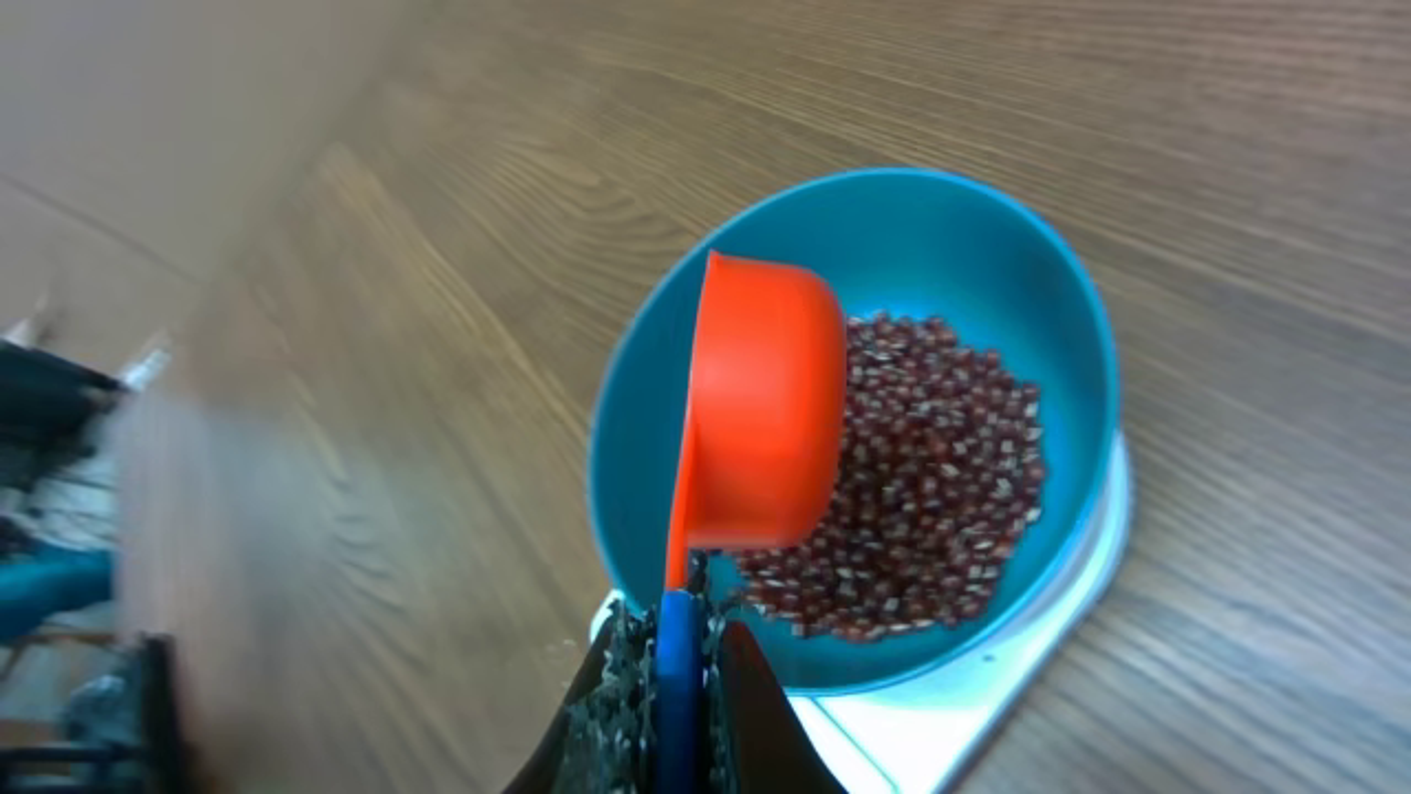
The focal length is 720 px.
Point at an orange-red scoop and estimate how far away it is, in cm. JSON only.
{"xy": [761, 437], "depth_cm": 12.9}
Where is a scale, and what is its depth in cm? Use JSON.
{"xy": [898, 735], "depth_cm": 24.0}
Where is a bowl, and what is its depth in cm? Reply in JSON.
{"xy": [918, 241], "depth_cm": 25.2}
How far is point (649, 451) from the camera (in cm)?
27.2
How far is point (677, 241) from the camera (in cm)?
43.4
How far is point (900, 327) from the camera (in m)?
0.275
